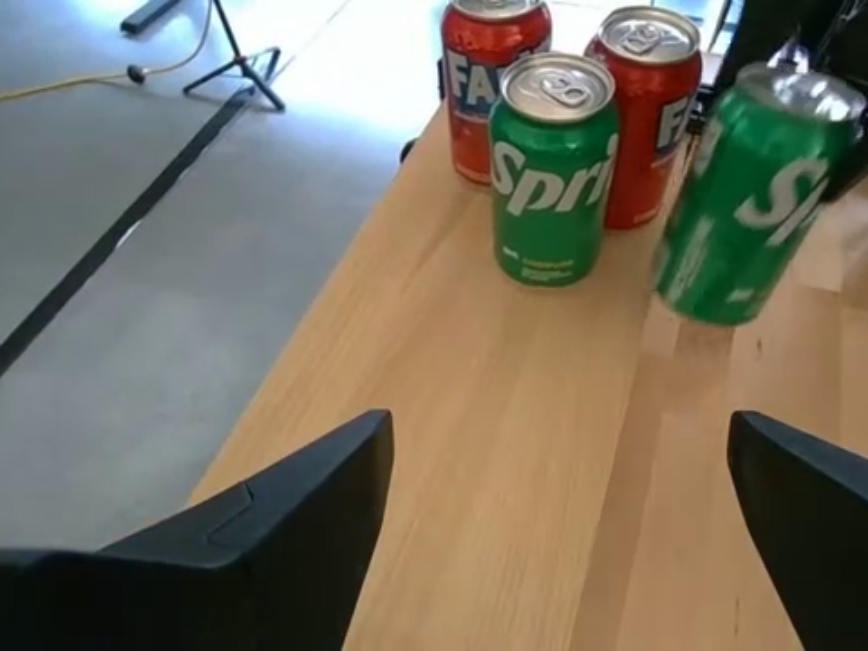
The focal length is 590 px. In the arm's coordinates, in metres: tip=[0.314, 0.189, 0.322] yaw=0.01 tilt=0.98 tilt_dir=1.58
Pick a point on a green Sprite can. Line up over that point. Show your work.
Green Sprite can: at (550, 172)
Going straight down, the gripper lands at: (532, 620)
Offset right in the picture ≈ 0.012 m
Offset up in the picture ≈ 0.181 m
Picture right, in the arm's axes = (cos(yaw), sin(yaw)) = (cos(0.01), sin(0.01)) = (1.000, 0.010)
Picture up, in the arm's axes = (-sin(yaw), cos(yaw)) = (-0.010, 1.000)
Move = offset right × picture right + offset up × picture up = 0.012 × (1.000, 0.010) + 0.181 × (-0.010, 1.000) = (0.010, 0.181) m
Target = tip + move = (0.314, 0.189) + (0.010, 0.181) = (0.324, 0.370) m
Distance to move = √(0.010² + 0.181²) = 0.181 m
Lined up before moving (within 0.02 m)? 0.181 ≥ 0.02, so no
